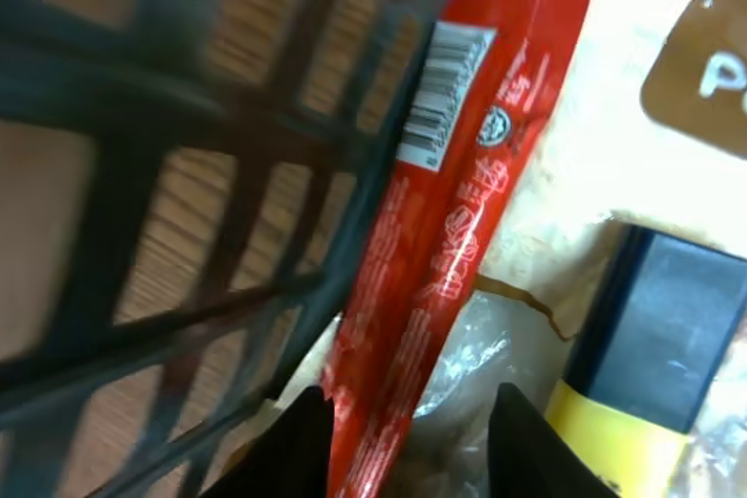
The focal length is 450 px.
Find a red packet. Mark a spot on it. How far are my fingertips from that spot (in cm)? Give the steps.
Where the fingertips would meet: pixel (398, 409), depth: about 9.5 cm
Red packet: pixel (504, 42), depth: about 9.1 cm
Ahead = object depth - fingertip depth = 9.1 - 9.5 = -0.4 cm
Right of the fingertips: about 2.2 cm
Down from the fingertips: about -7.6 cm
Distance = sqrt(ahead^2 + right^2 + down^2) = sqrt((-0.4)^2 + 2.2^2 + (-7.6)^2) = 7.9 cm
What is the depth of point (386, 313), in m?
0.10
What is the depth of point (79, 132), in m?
0.04
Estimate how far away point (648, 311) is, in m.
0.08
